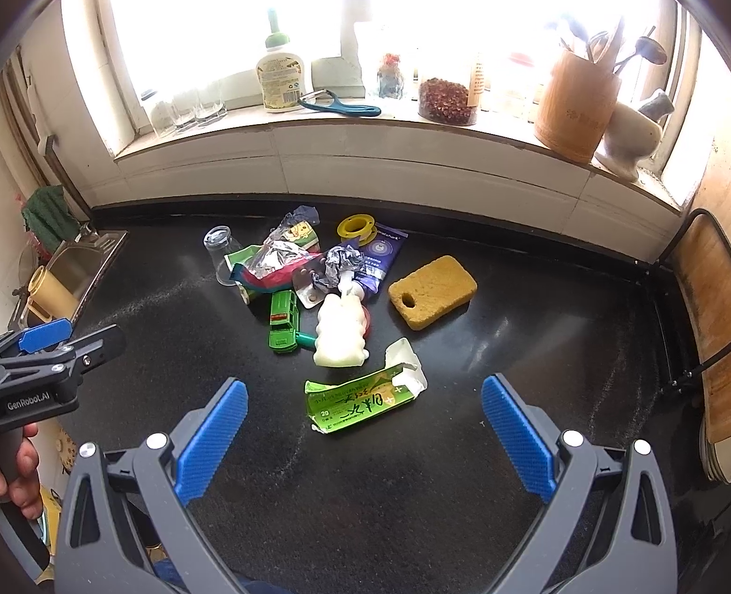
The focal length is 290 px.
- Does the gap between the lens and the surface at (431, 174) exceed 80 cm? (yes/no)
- No
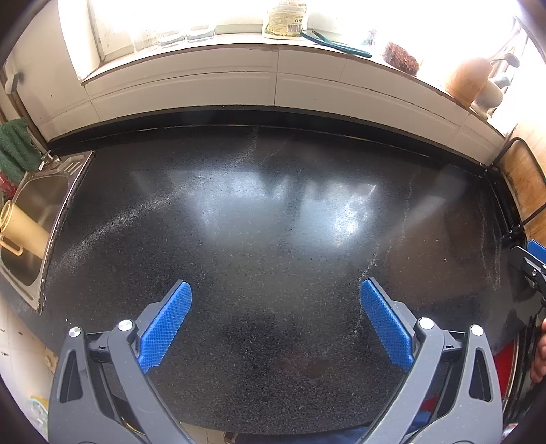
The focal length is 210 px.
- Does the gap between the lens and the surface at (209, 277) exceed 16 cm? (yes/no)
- Yes
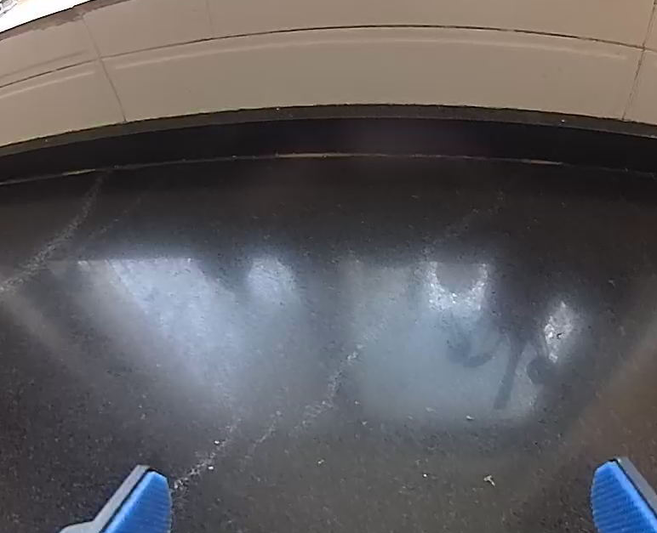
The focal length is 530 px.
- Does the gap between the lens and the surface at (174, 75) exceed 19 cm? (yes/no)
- Yes
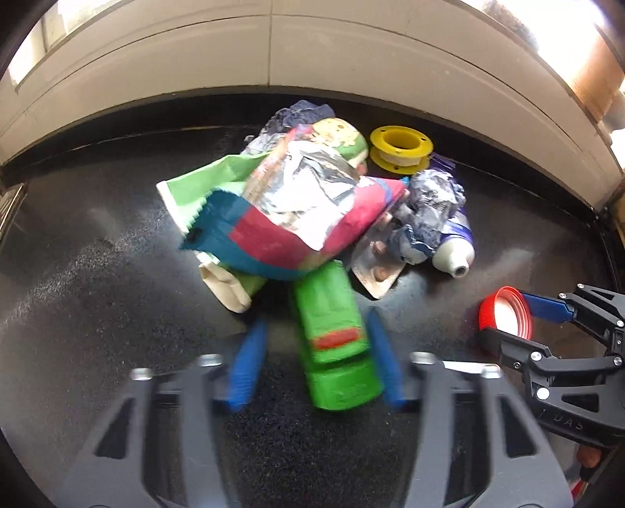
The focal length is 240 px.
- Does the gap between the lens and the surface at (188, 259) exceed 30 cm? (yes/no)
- No
